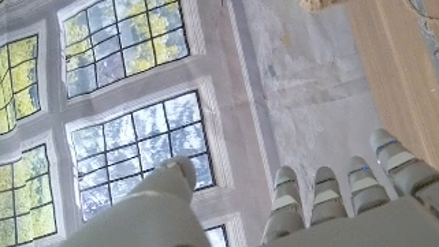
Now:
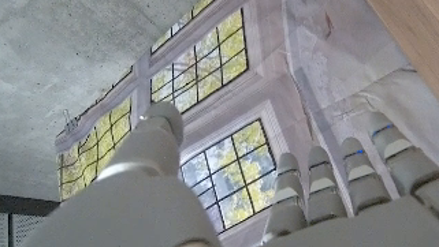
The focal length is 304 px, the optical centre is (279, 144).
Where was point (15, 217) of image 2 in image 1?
out of view
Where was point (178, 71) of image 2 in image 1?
out of view
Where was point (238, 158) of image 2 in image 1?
[147, 10]
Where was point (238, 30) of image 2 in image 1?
out of view
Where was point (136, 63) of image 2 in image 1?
out of view
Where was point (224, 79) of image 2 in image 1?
out of view
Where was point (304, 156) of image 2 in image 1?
[211, 19]
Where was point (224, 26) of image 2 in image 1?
out of view
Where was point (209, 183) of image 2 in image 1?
[114, 30]
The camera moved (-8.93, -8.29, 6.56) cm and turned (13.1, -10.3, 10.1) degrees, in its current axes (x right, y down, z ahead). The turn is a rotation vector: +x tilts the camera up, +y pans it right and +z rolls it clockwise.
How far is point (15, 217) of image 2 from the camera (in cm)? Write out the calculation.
In image 1: out of view, so can't triangulate
Depth: about 130.5 cm
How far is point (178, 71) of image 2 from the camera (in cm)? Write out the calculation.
In image 1: out of view, so can't triangulate
Depth: about 75.8 cm
